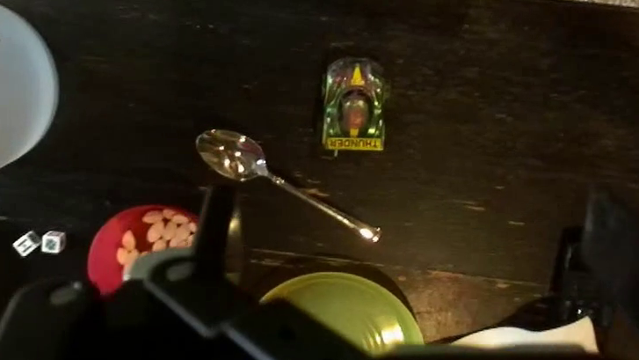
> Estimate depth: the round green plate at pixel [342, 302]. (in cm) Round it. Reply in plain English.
The round green plate at pixel [342, 302] lies at roughly 64 centimetres from the camera.
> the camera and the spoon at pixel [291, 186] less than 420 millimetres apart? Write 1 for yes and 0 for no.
0
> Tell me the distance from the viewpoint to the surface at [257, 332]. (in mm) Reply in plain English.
The depth of the surface at [257, 332] is 94 millimetres.
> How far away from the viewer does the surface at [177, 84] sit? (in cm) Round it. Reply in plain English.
Along the camera's viewing axis, the surface at [177, 84] is 60 centimetres out.
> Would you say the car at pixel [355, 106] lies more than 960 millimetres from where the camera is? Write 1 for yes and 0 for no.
0
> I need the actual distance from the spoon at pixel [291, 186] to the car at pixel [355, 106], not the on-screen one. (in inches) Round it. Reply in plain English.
The car at pixel [355, 106] lies at a distance from the spoon at pixel [291, 186] of about 4 inches.
